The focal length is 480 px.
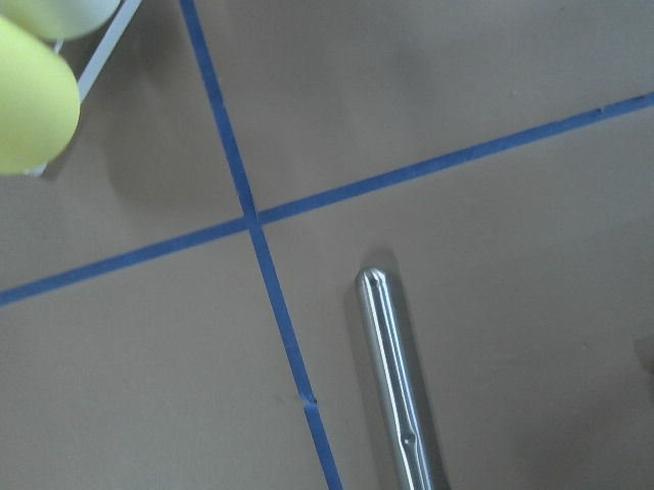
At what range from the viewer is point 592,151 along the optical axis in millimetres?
348

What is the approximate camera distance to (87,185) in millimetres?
339

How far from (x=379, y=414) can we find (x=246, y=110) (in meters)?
0.24

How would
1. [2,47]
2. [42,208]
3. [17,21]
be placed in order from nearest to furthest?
[2,47] < [17,21] < [42,208]

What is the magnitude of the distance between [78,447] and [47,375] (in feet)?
0.19

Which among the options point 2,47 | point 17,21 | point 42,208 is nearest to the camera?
point 2,47

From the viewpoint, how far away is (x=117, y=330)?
1.119 ft

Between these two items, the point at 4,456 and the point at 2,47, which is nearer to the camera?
the point at 2,47

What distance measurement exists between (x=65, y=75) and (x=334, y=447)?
0.29 meters

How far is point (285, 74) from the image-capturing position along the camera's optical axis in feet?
1.12

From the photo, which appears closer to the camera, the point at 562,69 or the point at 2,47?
the point at 2,47

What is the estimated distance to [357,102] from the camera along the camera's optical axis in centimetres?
34.3

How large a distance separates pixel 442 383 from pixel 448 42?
0.25m

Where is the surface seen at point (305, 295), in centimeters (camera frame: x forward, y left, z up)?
(34.4, 1.6, -3.5)

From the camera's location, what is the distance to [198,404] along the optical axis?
343 millimetres

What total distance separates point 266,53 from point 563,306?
28.4 centimetres

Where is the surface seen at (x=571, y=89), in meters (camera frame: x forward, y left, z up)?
(0.347, -0.179, 0.116)

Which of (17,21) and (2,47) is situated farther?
(17,21)

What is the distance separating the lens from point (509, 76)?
0.35m

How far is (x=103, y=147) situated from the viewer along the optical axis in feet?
1.11

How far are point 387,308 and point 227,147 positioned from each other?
6.38 inches

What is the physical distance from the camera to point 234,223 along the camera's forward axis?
13.47 inches

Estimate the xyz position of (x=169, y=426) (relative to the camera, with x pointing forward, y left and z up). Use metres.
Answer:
(0.343, 0.114, -0.129)
